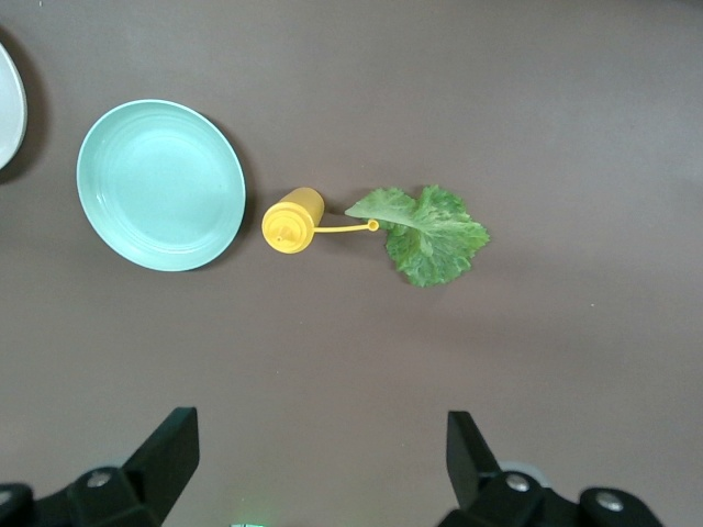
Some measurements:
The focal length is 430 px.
Which is the closer of the two, the spot at 457,41 or the spot at 454,352?
Answer:
the spot at 457,41
How far are the spot at 346,41 and the leaf located at 428,233 from each other (centimetres)?
Answer:
23 cm
Work out how far the spot at 427,482 is from the spot at 454,352. Measure in centimetres.
Answer:
22 cm
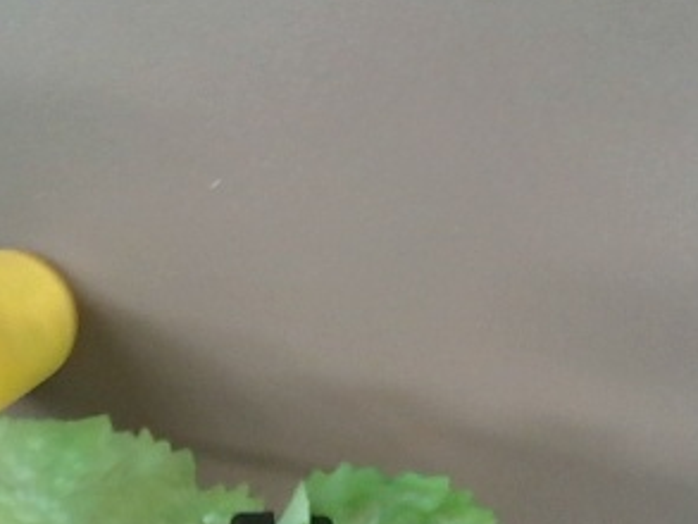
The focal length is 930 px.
Which is the closer of the two, the spot at 344,506 or the spot at 53,15?
Answer:
the spot at 344,506
How far are the spot at 477,20 and the spot at 344,506 from each other (centimetres)?
Answer:
16 cm
Work out how far the spot at 422,308 is from the spot at 198,1. Measure in centimetres.
Answer:
12 cm
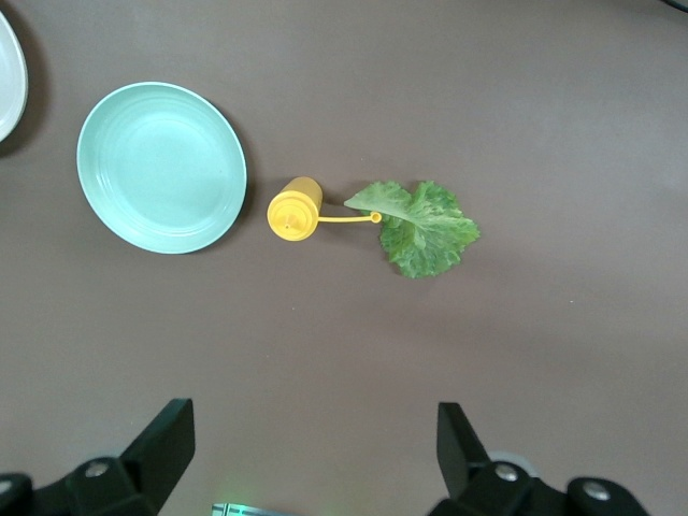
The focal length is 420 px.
Which is the closer of the two, the spot at 377,266 or the yellow squeeze bottle located at 296,209?
Answer:
the yellow squeeze bottle located at 296,209
How far are the spot at 539,388 and the spot at 390,166 from each other (centimetres)?
Answer:
39 cm
Work out how far the yellow squeeze bottle located at 296,209 is from the ruffled lettuce leaf located at 424,228. Measure in centimetres.
Answer:
20 cm
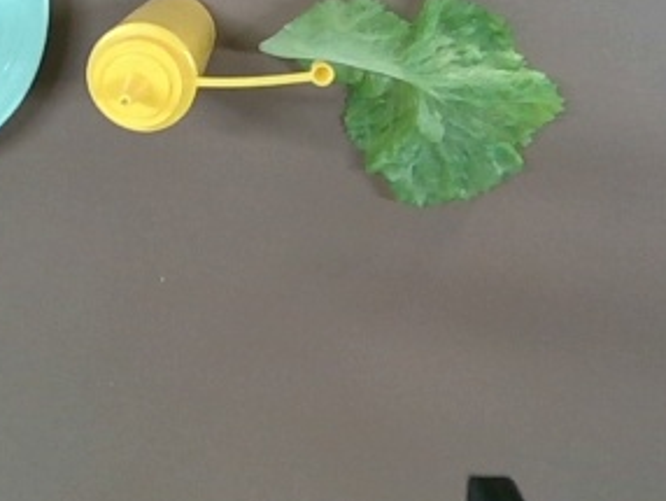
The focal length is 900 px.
How far are the spot at 476,446 and the leaf located at 445,96 from each other (centimetres)?
Answer:
24 cm
Work out how far the spot at 15,439 is from the spot at 590,206. Measure in centimetres.
Answer:
40 cm
